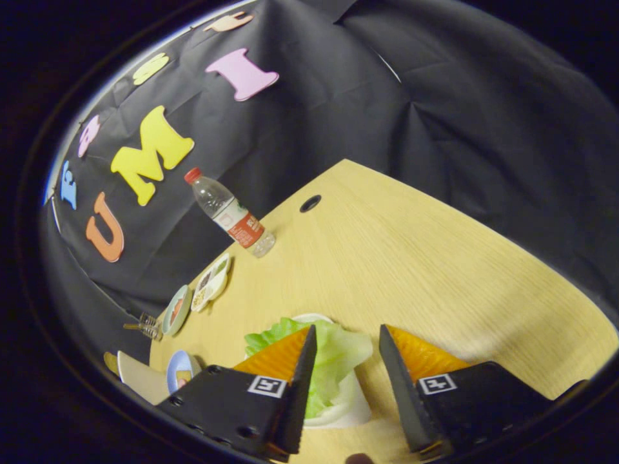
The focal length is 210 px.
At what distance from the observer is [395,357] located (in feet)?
0.280

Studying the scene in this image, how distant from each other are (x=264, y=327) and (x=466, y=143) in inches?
31.47

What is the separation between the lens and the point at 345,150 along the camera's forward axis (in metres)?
0.689

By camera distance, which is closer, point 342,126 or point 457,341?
point 457,341

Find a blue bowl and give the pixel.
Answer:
[180,370]

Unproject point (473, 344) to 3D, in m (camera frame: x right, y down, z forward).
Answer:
(0.105, 0.090, 0.086)

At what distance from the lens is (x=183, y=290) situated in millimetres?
588

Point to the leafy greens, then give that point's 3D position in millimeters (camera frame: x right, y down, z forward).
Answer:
[338, 361], at (16, 113, 128)

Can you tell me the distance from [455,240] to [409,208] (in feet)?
0.304

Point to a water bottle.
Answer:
(228, 216)

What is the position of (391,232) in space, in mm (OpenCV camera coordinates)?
(95, 0, 230)

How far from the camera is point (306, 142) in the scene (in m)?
0.663

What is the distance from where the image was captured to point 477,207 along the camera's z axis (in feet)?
2.136

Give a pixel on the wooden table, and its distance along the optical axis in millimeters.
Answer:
(425, 270), 162 millimeters

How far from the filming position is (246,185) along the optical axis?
70.4 centimetres

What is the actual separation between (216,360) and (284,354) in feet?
0.864

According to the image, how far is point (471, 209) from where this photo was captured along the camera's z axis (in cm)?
70.0

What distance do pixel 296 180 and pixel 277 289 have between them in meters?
0.533

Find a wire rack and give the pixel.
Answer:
(147, 325)

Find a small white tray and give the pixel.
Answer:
(347,412)

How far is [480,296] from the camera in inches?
4.29

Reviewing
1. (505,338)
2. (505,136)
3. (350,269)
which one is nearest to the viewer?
(505,338)

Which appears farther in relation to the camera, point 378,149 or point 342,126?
point 378,149
